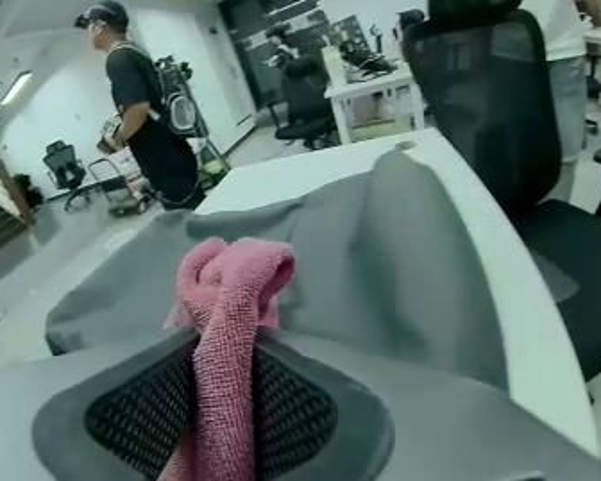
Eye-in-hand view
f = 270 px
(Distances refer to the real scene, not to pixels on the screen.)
Between the point at x=126, y=208 and the point at x=113, y=124, the distance is 2392 mm.
The distance between the lens and the point at x=113, y=124 is 970 mm.
The point at x=160, y=124 and the point at x=394, y=220 sit about 1180 mm from each other.
The camera is separated from the point at x=111, y=104 by 2839 mm.
Measured from the camera, the farther of the point at x=183, y=428 and the point at x=394, y=220 is the point at x=394, y=220.
The depth at the point at x=45, y=54 is 2331 mm.
The nearer to the camera, of the point at x=126, y=208 and the point at x=160, y=124, is the point at x=160, y=124.
